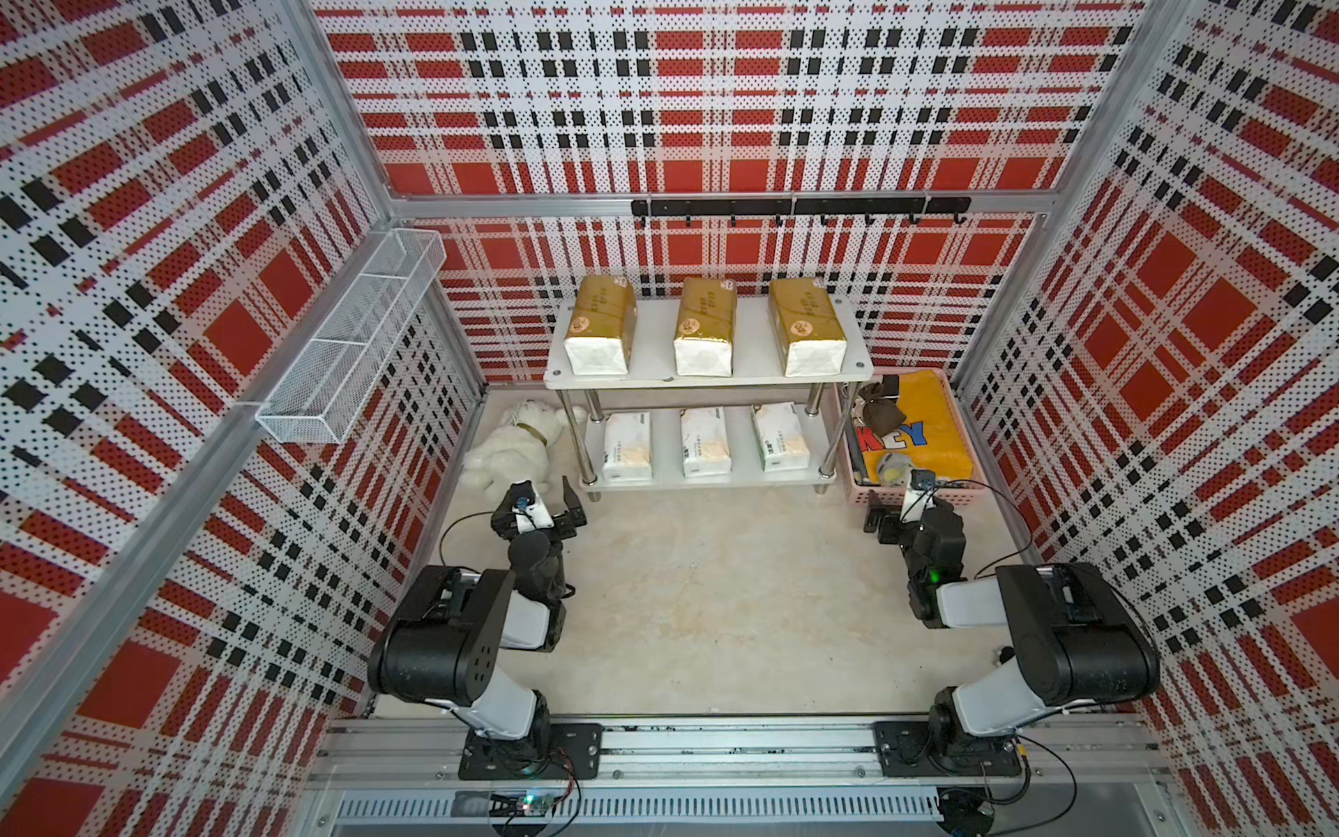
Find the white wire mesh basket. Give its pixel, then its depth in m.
(346, 353), 0.757 m
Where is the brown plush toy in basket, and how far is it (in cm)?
(882, 416), 104.4 cm
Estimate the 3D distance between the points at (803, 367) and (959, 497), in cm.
47.2
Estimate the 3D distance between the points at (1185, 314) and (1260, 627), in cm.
40.7
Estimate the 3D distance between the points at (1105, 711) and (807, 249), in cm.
95.2
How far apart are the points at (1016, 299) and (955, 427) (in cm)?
28.9
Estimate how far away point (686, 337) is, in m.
0.712
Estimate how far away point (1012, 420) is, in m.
1.093
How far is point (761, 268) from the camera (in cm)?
105.6
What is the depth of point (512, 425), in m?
1.040
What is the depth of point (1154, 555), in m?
0.756
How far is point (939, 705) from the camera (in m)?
0.683
